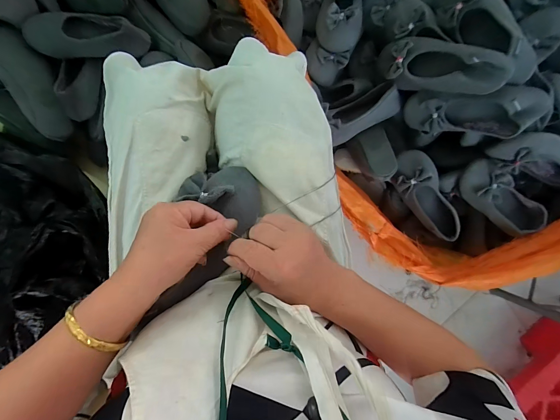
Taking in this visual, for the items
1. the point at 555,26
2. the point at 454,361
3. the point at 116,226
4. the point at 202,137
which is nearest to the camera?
the point at 454,361

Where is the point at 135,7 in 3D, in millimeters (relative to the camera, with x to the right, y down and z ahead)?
(-317, -444, 614)

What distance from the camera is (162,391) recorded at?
0.194m

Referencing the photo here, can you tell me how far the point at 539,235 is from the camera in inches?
25.84

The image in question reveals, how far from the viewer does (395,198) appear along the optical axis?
712 millimetres

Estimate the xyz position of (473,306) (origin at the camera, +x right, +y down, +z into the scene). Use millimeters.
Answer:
(674, 337, 977)

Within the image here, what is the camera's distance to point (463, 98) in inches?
22.39

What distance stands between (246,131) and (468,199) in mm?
584

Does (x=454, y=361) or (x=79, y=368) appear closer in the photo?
(x=79, y=368)

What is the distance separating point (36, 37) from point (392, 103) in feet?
2.552

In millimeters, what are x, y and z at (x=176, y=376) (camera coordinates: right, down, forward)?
(-76, 123, 206)

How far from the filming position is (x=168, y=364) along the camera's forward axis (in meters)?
0.220

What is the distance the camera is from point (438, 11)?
0.587 meters

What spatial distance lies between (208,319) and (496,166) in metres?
0.679

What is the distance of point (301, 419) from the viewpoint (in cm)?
18.5

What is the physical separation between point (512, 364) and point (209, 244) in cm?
133.3

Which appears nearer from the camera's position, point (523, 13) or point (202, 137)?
point (202, 137)

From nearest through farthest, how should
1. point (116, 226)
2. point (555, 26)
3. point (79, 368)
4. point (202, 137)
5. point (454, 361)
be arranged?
point (79, 368) → point (454, 361) → point (116, 226) → point (202, 137) → point (555, 26)

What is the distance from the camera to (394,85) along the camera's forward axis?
0.616m

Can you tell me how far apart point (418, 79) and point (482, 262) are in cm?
44.6

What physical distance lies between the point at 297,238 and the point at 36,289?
1.500ft

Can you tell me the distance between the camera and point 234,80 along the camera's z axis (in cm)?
34.4
